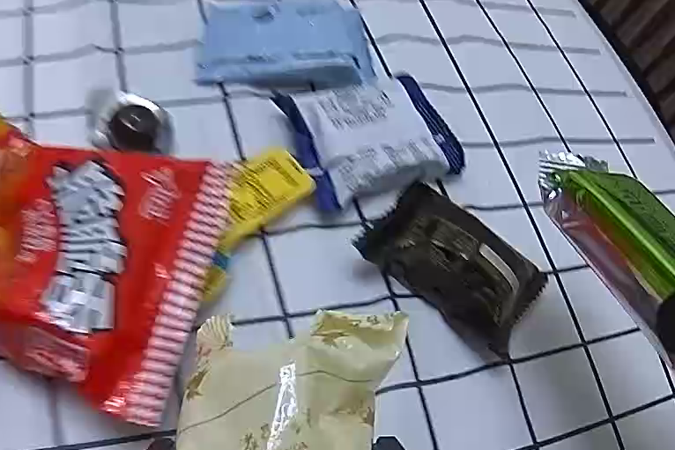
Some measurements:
Q1. After a quarter turn clockwise of the image, which of the light blue pouch or the black packet seen at (448, 263) lies closer to the right edge?
A1. The light blue pouch

Q2. To keep a napkin apart from the black packet seen at (448, 263), which side of the photo, right or left, should it be placed on?
A2. Left

Q3. With x increasing toward the image's left edge, which of the light blue pouch or the black packet seen at (448, 263) has the smaller x?
A3. The black packet

Q4. If a loop walks image rows from top to bottom, which of the light blue pouch or the cream packet seen at (290, 448) does it hit last?
A4. The cream packet

Q5. In pixel coordinates where y counts downward from the top row, which of the blue-and-white packet seen at (370, 141) or the cream packet seen at (290, 448) has the smaller y value?
A5. The blue-and-white packet

